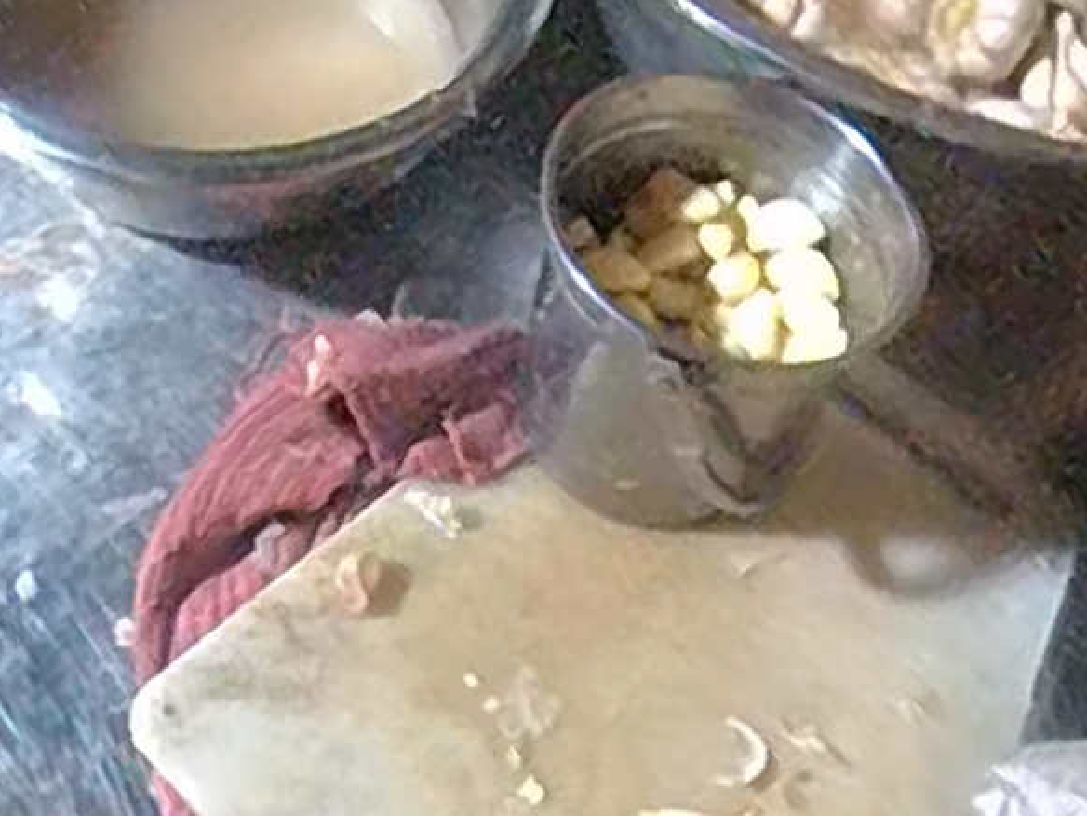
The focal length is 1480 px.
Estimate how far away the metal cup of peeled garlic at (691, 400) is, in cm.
57.0
